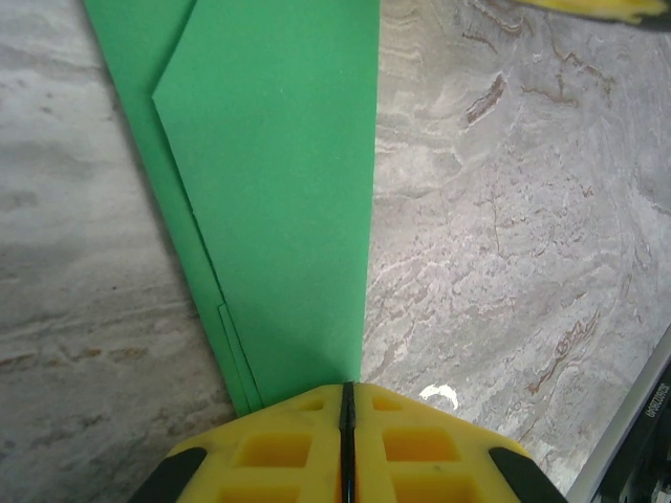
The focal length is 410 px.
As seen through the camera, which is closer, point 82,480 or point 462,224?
point 82,480

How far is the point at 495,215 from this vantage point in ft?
0.438

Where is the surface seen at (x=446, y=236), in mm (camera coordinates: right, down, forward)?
(30, -5, 117)

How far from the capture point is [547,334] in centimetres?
17.0

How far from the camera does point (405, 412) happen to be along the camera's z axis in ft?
0.241

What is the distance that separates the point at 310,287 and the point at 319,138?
0.029 m

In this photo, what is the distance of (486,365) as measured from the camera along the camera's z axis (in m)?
0.140

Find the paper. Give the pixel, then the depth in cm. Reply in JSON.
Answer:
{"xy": [284, 189], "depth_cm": 7.6}

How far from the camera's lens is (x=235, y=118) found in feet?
0.225

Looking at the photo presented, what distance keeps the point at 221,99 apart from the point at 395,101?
0.047 m

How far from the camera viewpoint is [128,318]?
65 millimetres

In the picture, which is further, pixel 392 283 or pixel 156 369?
pixel 392 283

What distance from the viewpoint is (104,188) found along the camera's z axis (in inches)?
2.39

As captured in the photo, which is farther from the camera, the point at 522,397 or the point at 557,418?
the point at 557,418

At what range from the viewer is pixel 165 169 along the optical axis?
0.064 meters

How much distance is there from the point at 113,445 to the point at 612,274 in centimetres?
23.8

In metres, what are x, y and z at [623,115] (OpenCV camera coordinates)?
(0.141, -0.068, 0.203)

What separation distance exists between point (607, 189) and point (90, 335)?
222mm
